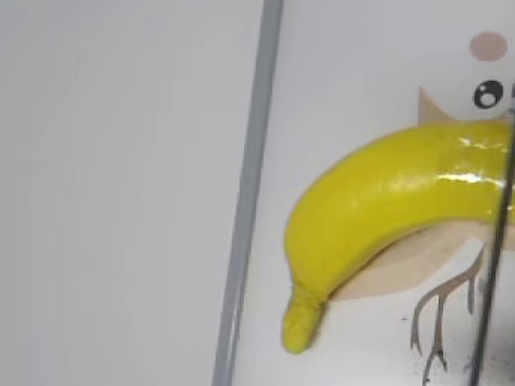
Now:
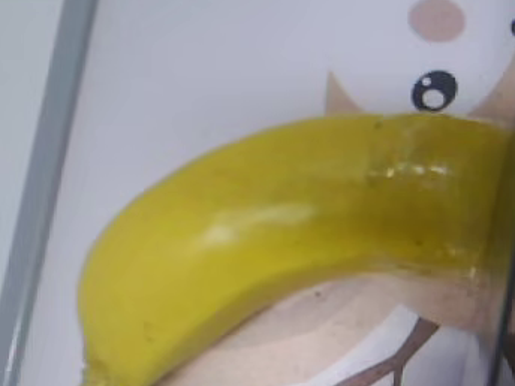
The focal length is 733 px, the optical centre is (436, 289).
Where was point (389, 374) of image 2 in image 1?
[466, 282]
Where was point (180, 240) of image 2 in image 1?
[335, 208]
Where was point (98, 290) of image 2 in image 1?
[294, 238]
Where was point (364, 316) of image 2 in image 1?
[449, 245]
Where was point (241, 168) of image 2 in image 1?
[366, 163]
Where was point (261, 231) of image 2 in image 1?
[379, 200]
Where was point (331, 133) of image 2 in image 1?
[417, 138]
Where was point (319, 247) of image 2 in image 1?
[412, 208]
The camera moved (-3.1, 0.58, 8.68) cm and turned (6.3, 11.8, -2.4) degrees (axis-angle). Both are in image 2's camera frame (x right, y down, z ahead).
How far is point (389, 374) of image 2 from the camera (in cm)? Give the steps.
Same point in image 1: (466, 282)
Lens distortion: small
With the camera's turn undone = (466, 282) rotated by (-6.3, -11.8, 2.4) degrees = (312, 362)
Shift in x = 312 − 389 = -77 px
Pixels from centre = 312 − 436 = -124 px
Depth = (focal length × move right − pixels from centre × move ahead) ÷ shift = (733 × (-3.1) − (-124) × 8.68) ÷ (-77) = (-2272.3 − (-1076.32)) ÷ (-77) = -1195.98 ÷ (-77) = 15.5 cm
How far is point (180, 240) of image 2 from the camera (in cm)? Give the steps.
Same point in image 1: (335, 208)
Lens distortion: small
With the camera's turn undone = (335, 208) rotated by (-6.3, -11.8, 2.4) degrees = (177, 280)
Shift in y = 280 − 240 = 40 px
Pixels from centre = 280 − 289 = -9 px
Depth = (focal length × move down − pixels from centre × move ahead) ÷ shift = (733 × 0.58 − (-9) × 8.68) ÷ 40 = (425.14 − (-78.12)) ÷ 40 = 503.26 ÷ 40 = 12.6 cm
